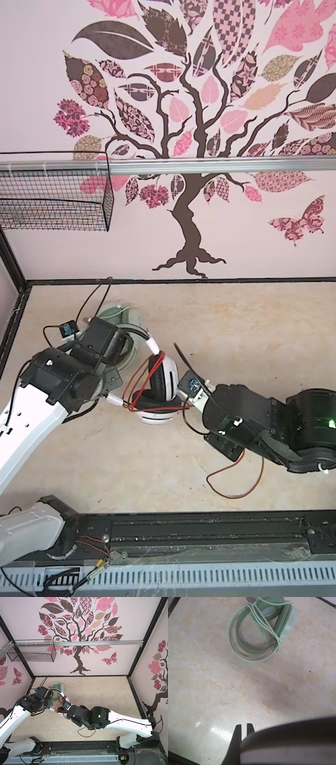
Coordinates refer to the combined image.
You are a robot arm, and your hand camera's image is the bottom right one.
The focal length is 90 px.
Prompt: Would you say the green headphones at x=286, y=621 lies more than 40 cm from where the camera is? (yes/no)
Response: No

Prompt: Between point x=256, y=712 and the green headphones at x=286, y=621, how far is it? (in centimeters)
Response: 27.3 cm

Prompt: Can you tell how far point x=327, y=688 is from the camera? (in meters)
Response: 0.388 m

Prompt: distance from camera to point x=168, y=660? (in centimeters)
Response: 27.7 cm

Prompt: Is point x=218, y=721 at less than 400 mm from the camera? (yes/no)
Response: Yes

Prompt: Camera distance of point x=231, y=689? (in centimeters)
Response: 31.3 cm

